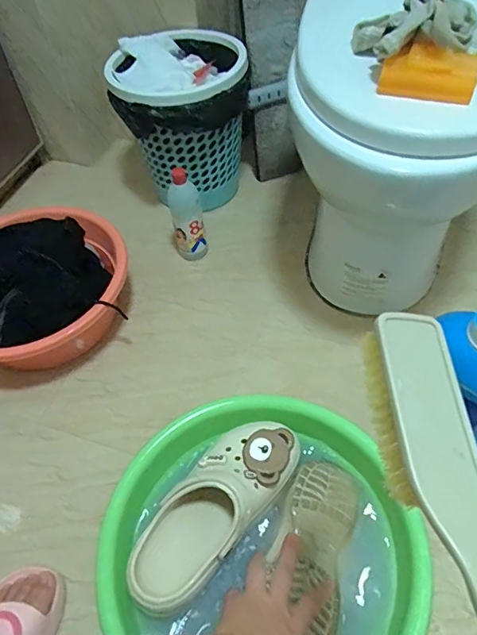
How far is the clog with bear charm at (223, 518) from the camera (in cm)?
57.5
